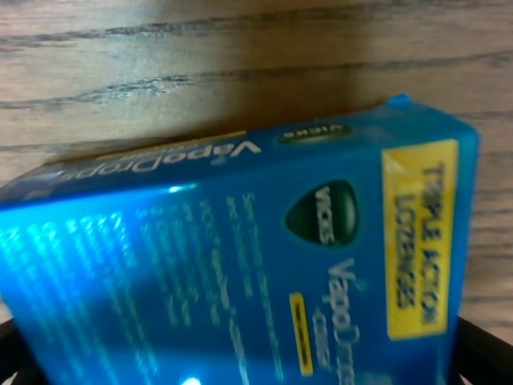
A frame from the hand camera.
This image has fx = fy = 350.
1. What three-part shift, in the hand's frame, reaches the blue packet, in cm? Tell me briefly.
You'd move 0.1 cm right, 3.8 cm up and 2.5 cm back.
